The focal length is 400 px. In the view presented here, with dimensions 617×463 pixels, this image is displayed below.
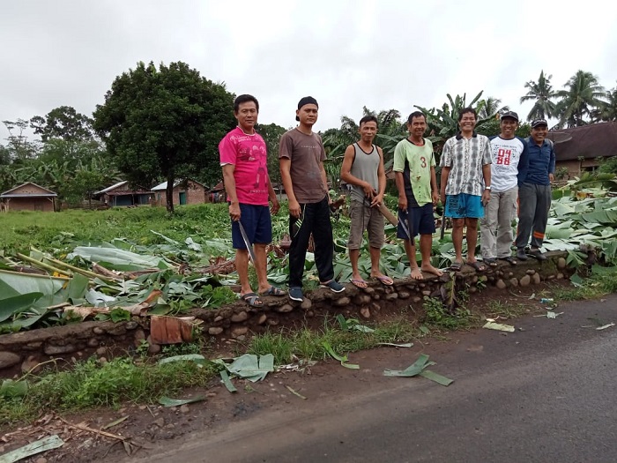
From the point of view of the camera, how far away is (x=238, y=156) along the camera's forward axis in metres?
3.69

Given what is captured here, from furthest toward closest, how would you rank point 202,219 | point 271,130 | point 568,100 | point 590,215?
1. point 271,130
2. point 568,100
3. point 202,219
4. point 590,215

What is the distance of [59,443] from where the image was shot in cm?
236

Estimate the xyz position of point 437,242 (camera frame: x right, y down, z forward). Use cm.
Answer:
(189, 17, 587)

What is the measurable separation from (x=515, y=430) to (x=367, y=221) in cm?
237

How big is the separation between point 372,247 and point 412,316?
873 mm

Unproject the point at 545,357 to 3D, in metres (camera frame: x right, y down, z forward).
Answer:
(2.01, 1.07, 3.41)

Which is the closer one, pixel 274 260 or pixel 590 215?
pixel 274 260

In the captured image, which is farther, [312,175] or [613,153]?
[613,153]

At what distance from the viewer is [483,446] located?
225 cm

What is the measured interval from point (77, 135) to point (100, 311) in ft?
233

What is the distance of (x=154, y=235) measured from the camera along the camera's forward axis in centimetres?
831

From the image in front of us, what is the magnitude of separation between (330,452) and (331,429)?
0.23m

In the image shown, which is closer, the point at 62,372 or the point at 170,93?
the point at 62,372

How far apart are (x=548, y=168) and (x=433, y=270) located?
2.24 meters

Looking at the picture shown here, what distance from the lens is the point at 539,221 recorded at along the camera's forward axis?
5.44 m

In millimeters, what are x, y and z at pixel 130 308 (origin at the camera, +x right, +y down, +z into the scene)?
(-1524, 658, 3445)

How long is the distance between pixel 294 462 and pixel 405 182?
10.3 ft

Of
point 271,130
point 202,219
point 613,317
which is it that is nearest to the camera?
point 613,317

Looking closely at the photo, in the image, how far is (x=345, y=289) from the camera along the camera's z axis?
4160 mm

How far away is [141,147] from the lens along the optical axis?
57.1 ft

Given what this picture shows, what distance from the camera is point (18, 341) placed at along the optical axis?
9.98 feet

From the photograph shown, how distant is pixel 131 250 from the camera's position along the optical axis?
20.6 feet
